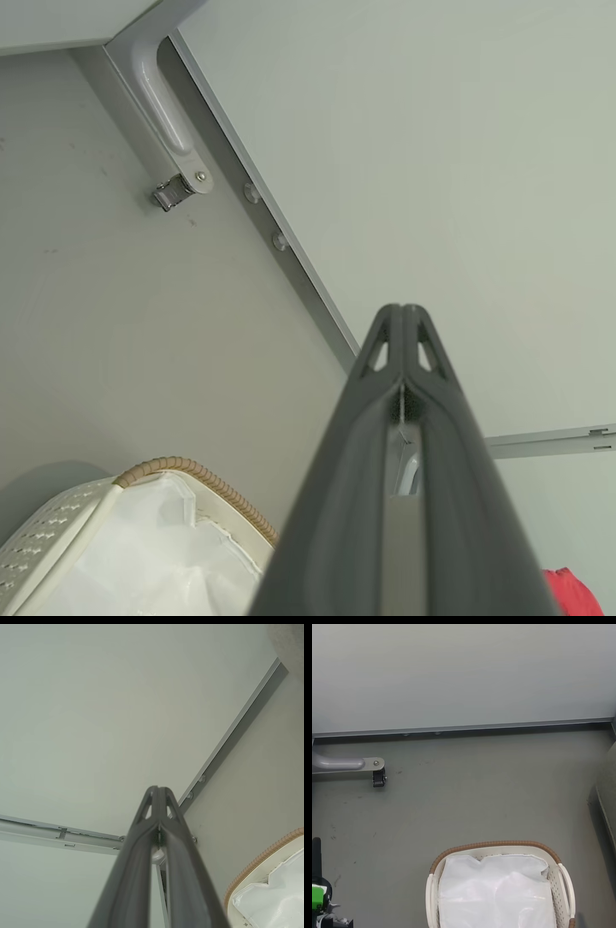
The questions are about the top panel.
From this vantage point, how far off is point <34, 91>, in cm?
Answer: It's roughly 49.3 cm from the lens.
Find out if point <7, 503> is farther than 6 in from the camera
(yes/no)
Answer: Yes
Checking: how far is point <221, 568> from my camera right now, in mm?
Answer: It's about 461 mm away.
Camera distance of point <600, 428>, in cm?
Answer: Depth: 75.2 cm.
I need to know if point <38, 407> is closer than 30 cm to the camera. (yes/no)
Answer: No
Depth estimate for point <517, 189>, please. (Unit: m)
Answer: The camera is 0.524 m from point <517, 189>.
